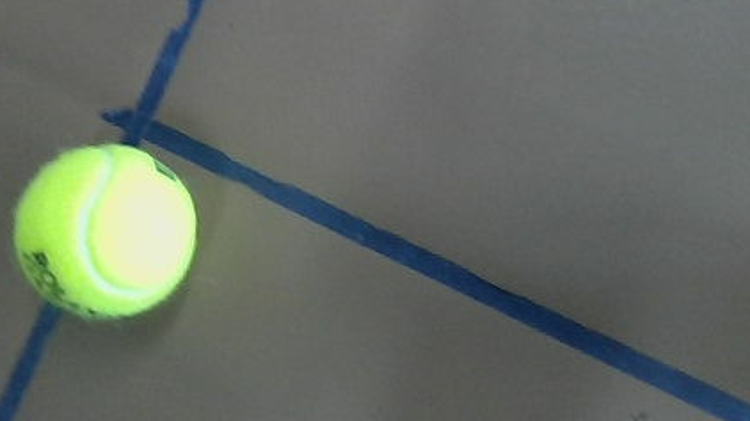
Q1. Is the breadth of the ball seen at column 105, row 215 smaller than 10cm? True or false?
A1. true

Q2. what is distance of the ball seen at column 105, row 215 to the camera
Tell me briefly.
A2. The range from the camera to the ball seen at column 105, row 215 is 30.5cm.

